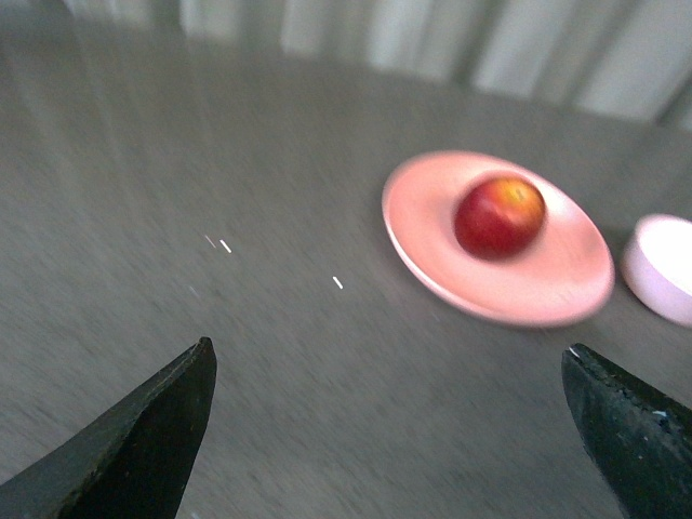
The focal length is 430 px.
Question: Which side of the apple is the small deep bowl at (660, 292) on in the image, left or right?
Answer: right

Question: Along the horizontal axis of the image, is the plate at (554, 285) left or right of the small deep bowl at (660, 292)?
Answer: left

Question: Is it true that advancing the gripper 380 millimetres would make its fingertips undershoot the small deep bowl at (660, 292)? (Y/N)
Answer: N

